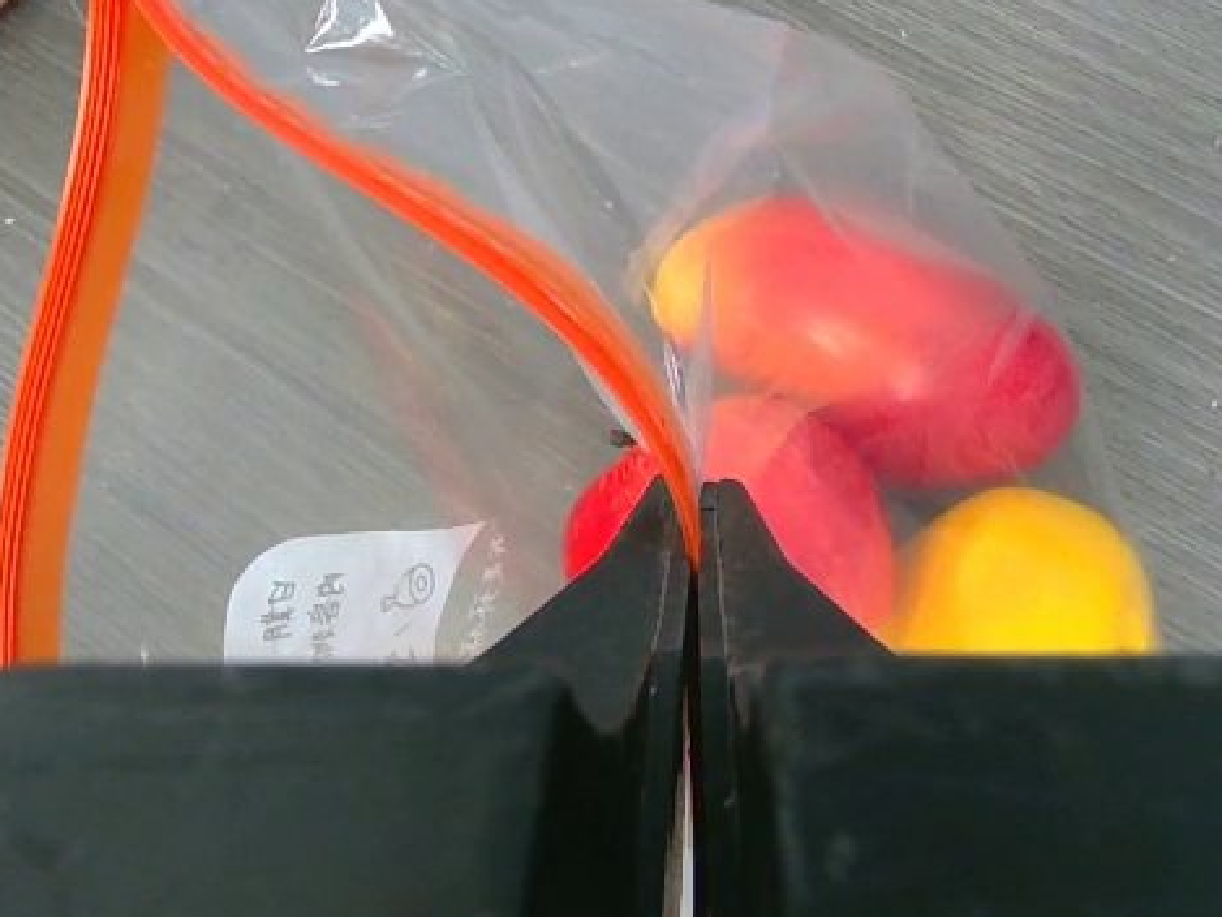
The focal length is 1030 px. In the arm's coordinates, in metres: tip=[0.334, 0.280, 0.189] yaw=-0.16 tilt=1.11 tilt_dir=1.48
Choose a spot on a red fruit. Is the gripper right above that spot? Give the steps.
Red fruit: at (790, 496)
Spot straight below the gripper: (782, 560)
Error right in the picture ≈ 0.009 m
Error up in the picture ≈ 0.009 m
Picture right, in the arm's axes = (cos(yaw), sin(yaw)) = (cos(-0.16), sin(-0.16)) = (0.987, -0.159)
Picture up, in the arm's axes = (-sin(yaw), cos(yaw)) = (0.159, 0.987)
Move = error right × picture right + error up × picture up = 0.009 × (0.987, -0.159) + 0.009 × (0.159, 0.987) = (0.010, 0.007) m
Goal = tip + move = (0.334, 0.280) + (0.010, 0.007) = (0.344, 0.287) m
Length of the move = √(0.010² + 0.007²) = 0.012 m
Lined up (within 0.02 m)? 0.012 < 0.02, so yes
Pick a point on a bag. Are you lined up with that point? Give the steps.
Bag: at (386, 392)
Spot straight below the gripper: (782, 560)
Error right in the picture ≈ -0.132 m
Error up in the picture ≈ 0.056 m
Picture right, in the arm's axes = (cos(yaw), sin(yaw)) = (cos(-0.16), sin(-0.16)) = (0.987, -0.159)
Picture up, in the arm's axes = (-sin(yaw), cos(yaw)) = (0.159, 0.987)
Move = error right × picture right + error up × picture up = -0.132 × (0.987, -0.159) + 0.056 × (0.159, 0.987) = (-0.121, 0.076) m
Goal = tip + move = (0.334, 0.280) + (-0.121, 0.076) = (0.213, 0.356) m
Length of the move = √((-0.121)² + 0.076²) = 0.143 m
Lined up (within 0.02 m)? 0.143 ≥ 0.02, so no
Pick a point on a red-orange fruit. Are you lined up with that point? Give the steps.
Red-orange fruit: at (855, 326)
Spot straight below the gripper: (782, 560)
Error right in the picture ≈ 0.024 m
Error up in the picture ≈ 0.056 m
Picture right, in the arm's axes = (cos(yaw), sin(yaw)) = (cos(-0.16), sin(-0.16)) = (0.987, -0.159)
Picture up, in the arm's axes = (-sin(yaw), cos(yaw)) = (0.159, 0.987)
Move = error right × picture right + error up × picture up = 0.024 × (0.987, -0.159) + 0.056 × (0.159, 0.987) = (0.033, 0.051) m
Goal = tip + move = (0.334, 0.280) + (0.033, 0.051) = (0.367, 0.331) m
Length of the move = √(0.033² + 0.051²) = 0.061 m
Lined up (within 0.02 m)? 0.061 ≥ 0.02, so no
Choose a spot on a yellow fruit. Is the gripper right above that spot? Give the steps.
Yellow fruit: at (1025, 574)
Spot straight below the gripper: (782, 560)
Error right in the picture ≈ 0.062 m
Error up in the picture ≈ -0.007 m
Picture right, in the arm's axes = (cos(yaw), sin(yaw)) = (cos(-0.16), sin(-0.16)) = (0.987, -0.159)
Picture up, in the arm's axes = (-sin(yaw), cos(yaw)) = (0.159, 0.987)
Move = error right × picture right + error up × picture up = 0.062 × (0.987, -0.159) + (-0.007) × (0.159, 0.987) = (0.060, -0.017) m
Goal = tip + move = (0.334, 0.280) + (0.060, -0.017) = (0.394, 0.263) m
Length of the move = √(0.060² + (-0.017)²) = 0.062 m
Lined up (within 0.02 m)? 0.062 ≥ 0.02, so no
